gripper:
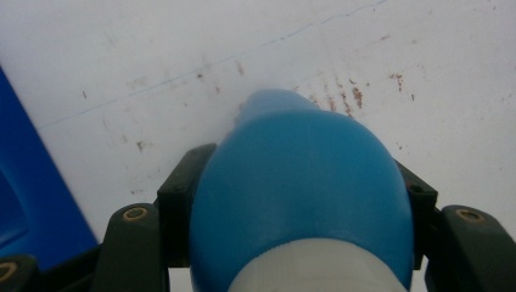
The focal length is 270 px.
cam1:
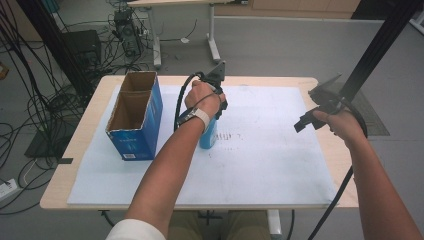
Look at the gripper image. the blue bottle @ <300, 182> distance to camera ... 56 millimetres.
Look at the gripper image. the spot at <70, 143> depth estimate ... 217 millimetres.
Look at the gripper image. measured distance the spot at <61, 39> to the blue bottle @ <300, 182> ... 232 millimetres.
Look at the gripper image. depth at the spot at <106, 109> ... 212 millimetres.
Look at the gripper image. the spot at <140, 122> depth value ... 214 millimetres.
